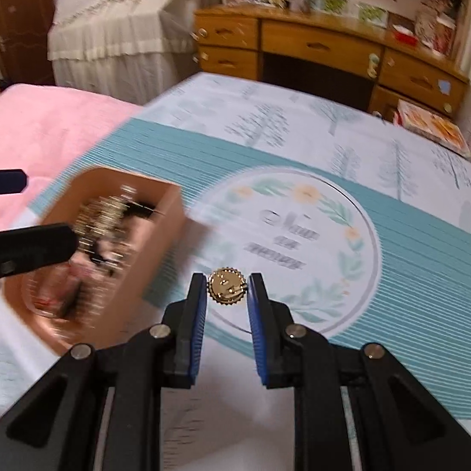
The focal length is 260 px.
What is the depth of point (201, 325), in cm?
9.4
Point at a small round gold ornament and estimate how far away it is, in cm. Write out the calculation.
Position in the image: (226, 285)
Opposite edges: (225, 267), (229, 305)
Span in pixels = sqrt((229 - 225)^2 + (305 - 267)^2) = 38 px
Actual span ≈ 1.8 cm
Distance = focal length * actual span / span in pixels = 260 * 1.8 / 38 = 12.3 cm
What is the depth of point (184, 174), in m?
0.315
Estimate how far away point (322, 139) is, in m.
0.351
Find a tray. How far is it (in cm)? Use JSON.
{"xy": [157, 242], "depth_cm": 22.0}
